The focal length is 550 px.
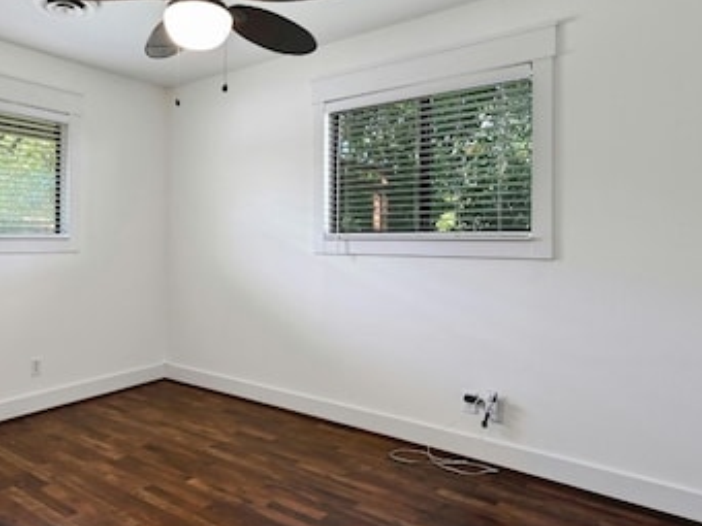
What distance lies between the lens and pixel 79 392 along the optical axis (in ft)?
12.4

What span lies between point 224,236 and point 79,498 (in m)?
2.22

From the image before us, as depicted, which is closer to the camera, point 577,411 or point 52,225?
point 577,411

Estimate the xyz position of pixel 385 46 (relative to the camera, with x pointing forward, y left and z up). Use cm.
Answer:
(346, -18, 134)

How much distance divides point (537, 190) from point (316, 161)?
4.50ft

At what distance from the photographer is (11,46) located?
319cm

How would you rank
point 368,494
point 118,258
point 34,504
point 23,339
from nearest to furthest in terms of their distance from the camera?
point 34,504
point 368,494
point 23,339
point 118,258

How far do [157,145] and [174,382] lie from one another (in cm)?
200

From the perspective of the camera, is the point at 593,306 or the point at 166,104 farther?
the point at 166,104

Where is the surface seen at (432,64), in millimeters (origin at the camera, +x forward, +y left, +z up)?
(3303, -435, 1149)

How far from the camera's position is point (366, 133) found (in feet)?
11.8

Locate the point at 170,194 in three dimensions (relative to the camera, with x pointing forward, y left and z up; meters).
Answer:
(4.49, 1.56, 0.59)

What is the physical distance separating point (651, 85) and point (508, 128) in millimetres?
618

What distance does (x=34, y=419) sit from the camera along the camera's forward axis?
3347 mm

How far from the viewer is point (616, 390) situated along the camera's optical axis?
2972 millimetres

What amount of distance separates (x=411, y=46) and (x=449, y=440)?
229 centimetres

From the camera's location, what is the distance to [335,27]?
3.38 meters

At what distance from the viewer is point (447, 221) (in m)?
3.35

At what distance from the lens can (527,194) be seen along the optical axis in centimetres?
313

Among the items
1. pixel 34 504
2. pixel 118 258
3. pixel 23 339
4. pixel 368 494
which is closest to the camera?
pixel 34 504

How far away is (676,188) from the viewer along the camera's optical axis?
2812mm

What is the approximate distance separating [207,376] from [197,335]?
34cm

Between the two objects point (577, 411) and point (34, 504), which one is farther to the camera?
point (577, 411)
